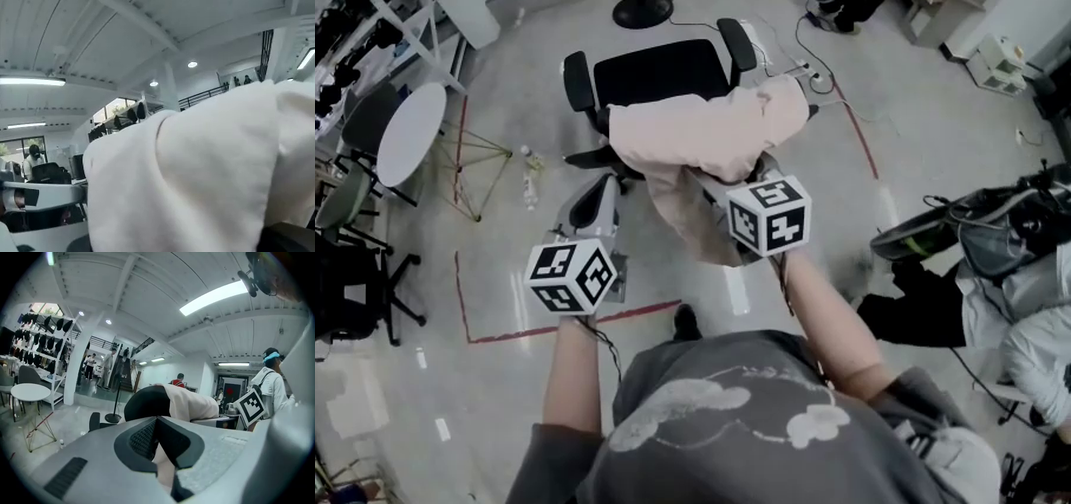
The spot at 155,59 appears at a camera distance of 8.9 feet.
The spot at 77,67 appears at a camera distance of 8.5 feet.
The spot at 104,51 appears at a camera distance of 7.8 feet.
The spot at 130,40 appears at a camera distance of 7.3 feet.
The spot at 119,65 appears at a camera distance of 9.5 feet.
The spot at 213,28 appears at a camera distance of 6.5 feet.
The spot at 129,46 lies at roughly 7.8 feet from the camera.
